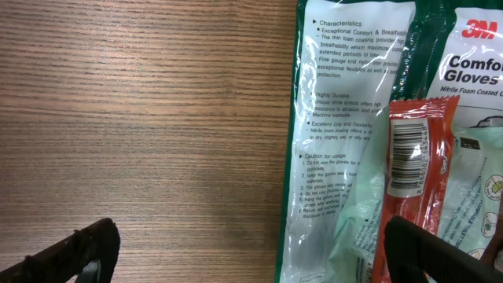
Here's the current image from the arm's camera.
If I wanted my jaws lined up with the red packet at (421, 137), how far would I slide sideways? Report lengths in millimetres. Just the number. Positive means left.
-68

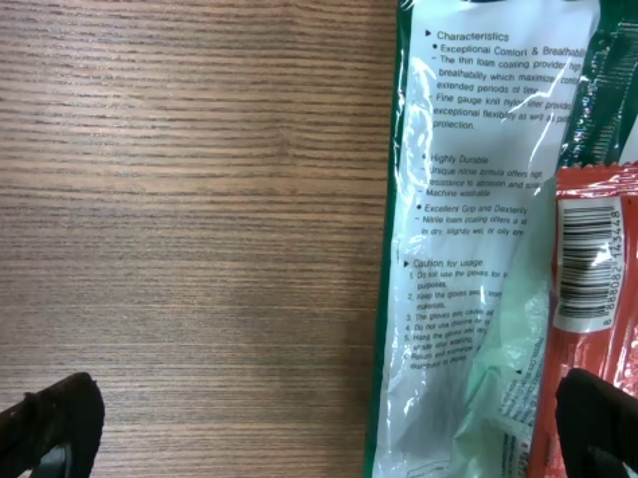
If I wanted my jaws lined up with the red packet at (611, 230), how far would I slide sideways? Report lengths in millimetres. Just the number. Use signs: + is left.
-66

